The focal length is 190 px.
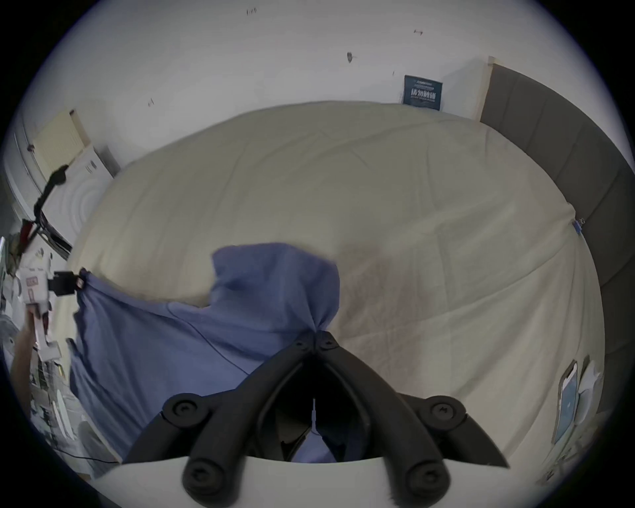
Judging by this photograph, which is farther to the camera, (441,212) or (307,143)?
(307,143)

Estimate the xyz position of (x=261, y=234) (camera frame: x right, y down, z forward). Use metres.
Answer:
(-0.068, -0.024, 0.220)

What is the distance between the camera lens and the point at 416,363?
0.131 m

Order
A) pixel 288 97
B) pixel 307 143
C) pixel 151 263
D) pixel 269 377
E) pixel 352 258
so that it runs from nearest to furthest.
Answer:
pixel 269 377
pixel 352 258
pixel 151 263
pixel 307 143
pixel 288 97

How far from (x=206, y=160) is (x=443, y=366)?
568 millimetres

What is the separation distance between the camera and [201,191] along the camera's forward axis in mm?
294

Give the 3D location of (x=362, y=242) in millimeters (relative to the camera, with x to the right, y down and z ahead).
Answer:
(48, -13, 198)

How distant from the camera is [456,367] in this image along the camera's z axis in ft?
0.393

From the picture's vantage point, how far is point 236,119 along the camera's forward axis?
0.560m

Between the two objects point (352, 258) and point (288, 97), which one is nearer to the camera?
point (352, 258)

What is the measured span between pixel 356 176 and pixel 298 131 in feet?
0.766

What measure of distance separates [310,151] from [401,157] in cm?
16.3

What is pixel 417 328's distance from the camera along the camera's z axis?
14.6 centimetres

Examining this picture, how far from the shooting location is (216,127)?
0.550 metres

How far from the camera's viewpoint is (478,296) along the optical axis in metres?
0.147

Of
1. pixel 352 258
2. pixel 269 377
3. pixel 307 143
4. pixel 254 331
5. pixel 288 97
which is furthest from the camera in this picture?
pixel 288 97

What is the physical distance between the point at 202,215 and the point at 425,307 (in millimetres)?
321

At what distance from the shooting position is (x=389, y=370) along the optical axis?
0.436ft

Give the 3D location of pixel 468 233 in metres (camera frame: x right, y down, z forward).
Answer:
(0.189, -0.026, 0.184)

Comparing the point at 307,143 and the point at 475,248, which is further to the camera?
the point at 307,143

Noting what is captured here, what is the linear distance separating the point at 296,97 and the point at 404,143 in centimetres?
58.4

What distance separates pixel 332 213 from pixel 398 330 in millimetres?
150

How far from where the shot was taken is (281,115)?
482 mm
